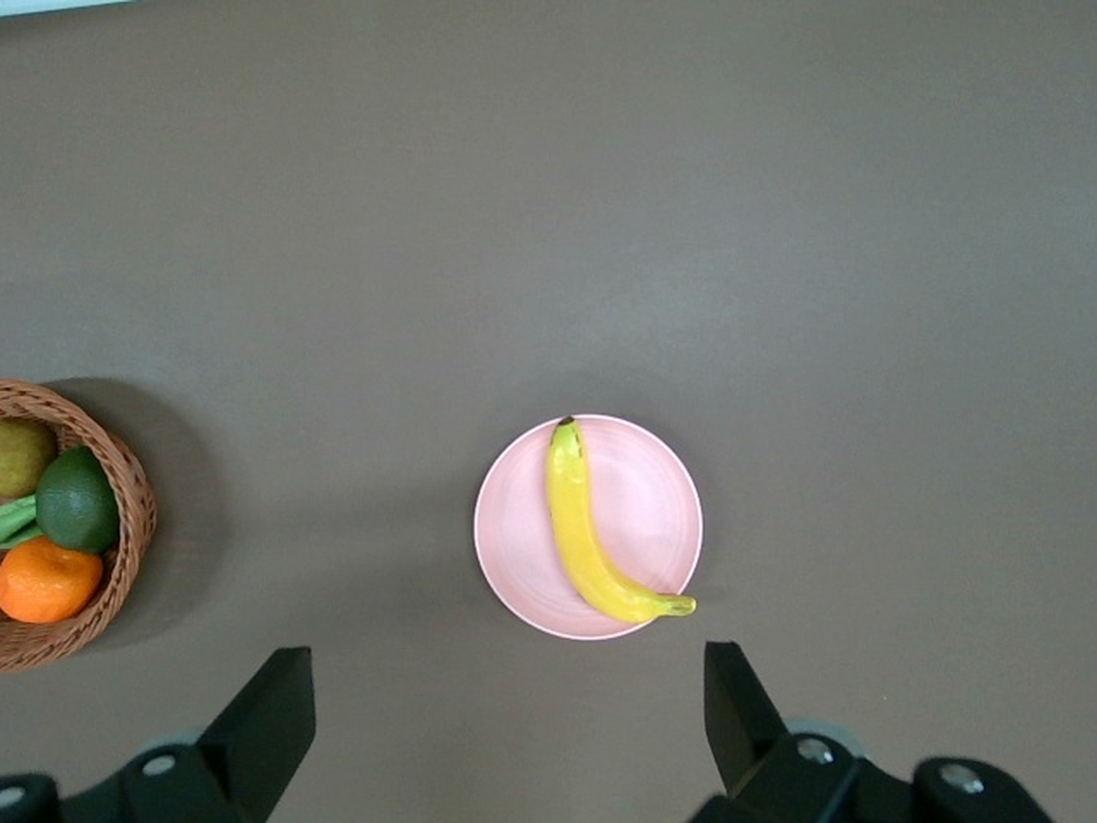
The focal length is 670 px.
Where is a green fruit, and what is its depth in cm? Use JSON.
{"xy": [28, 444], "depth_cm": 54.6}
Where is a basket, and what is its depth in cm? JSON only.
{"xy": [28, 643], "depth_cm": 55.2}
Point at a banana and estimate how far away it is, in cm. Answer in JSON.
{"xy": [623, 599], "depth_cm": 56.4}
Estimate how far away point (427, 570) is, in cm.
60.0
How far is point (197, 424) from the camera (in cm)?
59.9
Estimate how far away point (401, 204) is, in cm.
58.4
